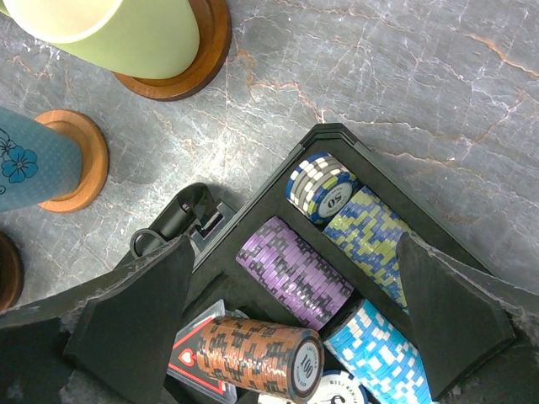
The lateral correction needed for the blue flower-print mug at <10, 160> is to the left.
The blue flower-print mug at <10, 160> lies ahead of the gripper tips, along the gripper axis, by nine centimetres.
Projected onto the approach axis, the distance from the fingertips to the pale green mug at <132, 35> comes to thirteen centimetres.
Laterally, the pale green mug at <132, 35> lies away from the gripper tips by nine centimetres to the left.
